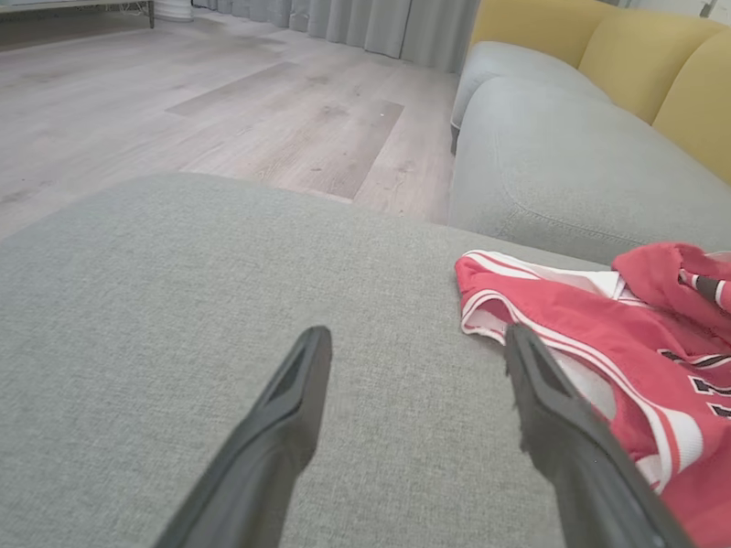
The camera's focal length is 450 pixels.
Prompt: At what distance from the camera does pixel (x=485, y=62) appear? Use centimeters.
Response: It's 179.6cm away.

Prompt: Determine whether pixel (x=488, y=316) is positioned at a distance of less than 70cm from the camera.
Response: yes

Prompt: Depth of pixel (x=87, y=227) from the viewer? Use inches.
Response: Approximately 13.4in.

